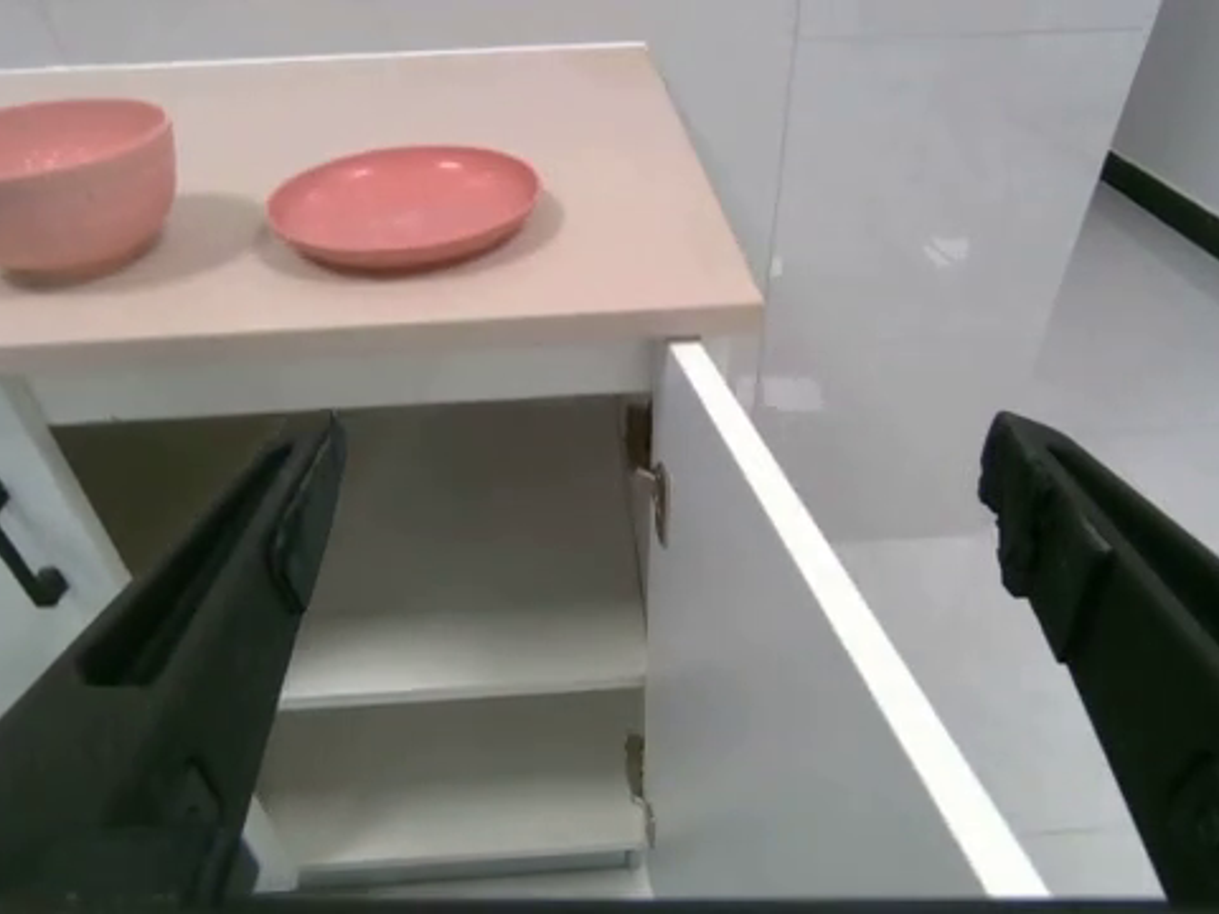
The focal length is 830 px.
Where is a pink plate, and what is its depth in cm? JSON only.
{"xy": [402, 206], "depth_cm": 53.9}
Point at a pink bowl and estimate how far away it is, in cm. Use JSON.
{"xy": [36, 181], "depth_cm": 40.8}
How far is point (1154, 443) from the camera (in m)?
1.452
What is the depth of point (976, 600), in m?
1.209
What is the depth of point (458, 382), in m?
0.448
